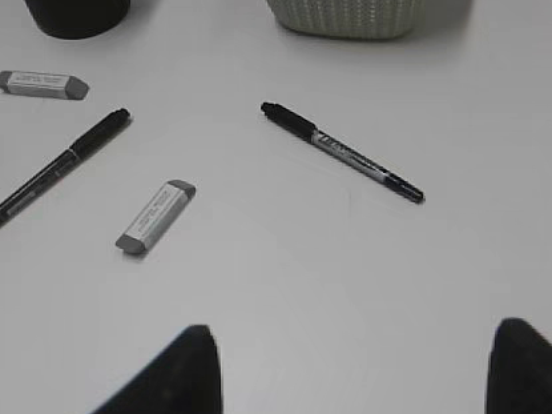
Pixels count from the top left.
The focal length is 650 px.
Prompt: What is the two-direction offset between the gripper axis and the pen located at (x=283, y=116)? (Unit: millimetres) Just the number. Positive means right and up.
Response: -46, -40

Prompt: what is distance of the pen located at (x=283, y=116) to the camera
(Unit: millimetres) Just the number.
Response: 464

